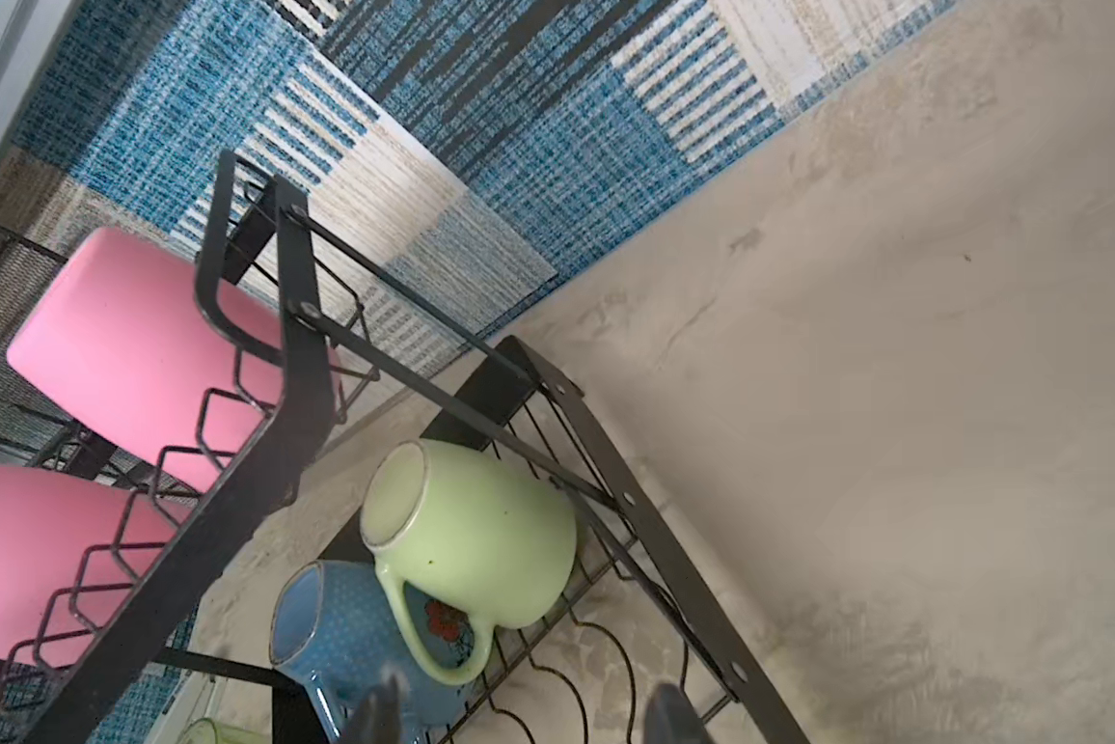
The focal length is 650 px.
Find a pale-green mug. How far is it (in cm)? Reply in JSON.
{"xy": [464, 525], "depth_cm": 33.6}
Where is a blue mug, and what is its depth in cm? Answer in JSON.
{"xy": [335, 642], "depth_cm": 34.6}
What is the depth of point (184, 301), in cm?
24.7
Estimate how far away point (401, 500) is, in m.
0.340
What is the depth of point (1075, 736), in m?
0.224
